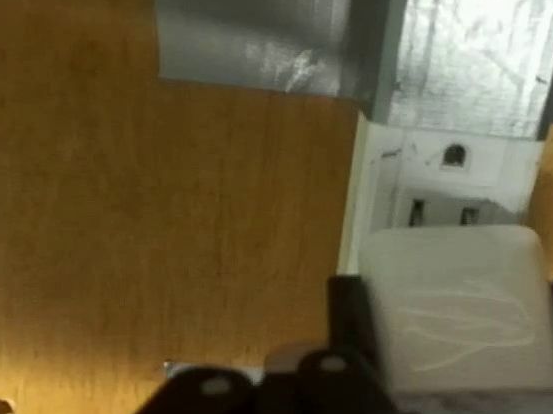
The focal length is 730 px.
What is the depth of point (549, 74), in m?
0.168
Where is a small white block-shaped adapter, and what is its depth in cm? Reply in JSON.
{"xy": [474, 356], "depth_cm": 15.0}
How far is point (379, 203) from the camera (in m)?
0.181
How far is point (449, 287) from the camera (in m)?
0.161
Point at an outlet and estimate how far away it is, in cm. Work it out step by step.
Pixel: (434, 178)
Endpoints: (348, 193), (524, 219)
Apparent span = √((524 - 348)² + (219 - 193)²) = 178 px
True span ≈ 4.5 cm
Depth = focal length · true span / apparent span = 730 · 4.5 / 178 = 18.5 cm
